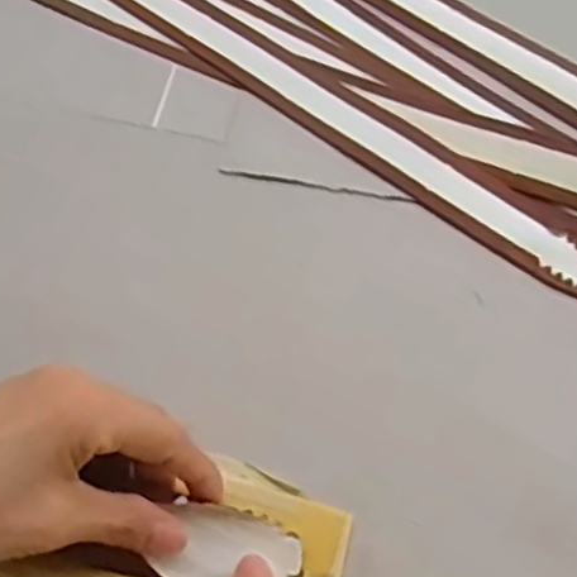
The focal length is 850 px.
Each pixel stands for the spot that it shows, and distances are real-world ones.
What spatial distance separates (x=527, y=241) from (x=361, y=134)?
0.350ft

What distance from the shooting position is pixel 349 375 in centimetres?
41.0

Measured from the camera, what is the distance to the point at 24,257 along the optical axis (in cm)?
45.3

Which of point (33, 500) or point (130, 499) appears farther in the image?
point (130, 499)

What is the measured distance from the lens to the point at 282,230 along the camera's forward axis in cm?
44.6

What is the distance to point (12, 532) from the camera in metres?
0.30

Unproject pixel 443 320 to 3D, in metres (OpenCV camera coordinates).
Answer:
(0.075, 0.015, 0.421)

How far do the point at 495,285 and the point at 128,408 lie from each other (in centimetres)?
20.2

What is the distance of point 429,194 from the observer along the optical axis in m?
0.46

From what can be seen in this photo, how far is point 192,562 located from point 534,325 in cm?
19.5

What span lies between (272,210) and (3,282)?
5.86 inches

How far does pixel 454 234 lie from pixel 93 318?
19.4cm

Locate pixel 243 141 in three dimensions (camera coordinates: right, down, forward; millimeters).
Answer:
(-25, -84, 476)

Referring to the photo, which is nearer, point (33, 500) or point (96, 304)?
point (33, 500)

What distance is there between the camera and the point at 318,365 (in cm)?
41.4

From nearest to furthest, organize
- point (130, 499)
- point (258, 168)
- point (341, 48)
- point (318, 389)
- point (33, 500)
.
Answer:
point (33, 500)
point (130, 499)
point (318, 389)
point (258, 168)
point (341, 48)

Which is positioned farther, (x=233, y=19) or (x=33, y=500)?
(x=233, y=19)

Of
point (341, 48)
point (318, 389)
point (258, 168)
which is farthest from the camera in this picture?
point (341, 48)

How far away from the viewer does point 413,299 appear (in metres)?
0.43

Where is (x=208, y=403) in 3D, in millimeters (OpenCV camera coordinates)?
(-38, 54, 403)

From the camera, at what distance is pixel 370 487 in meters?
0.38

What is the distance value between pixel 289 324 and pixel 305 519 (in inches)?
3.80

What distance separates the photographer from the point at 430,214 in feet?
1.49
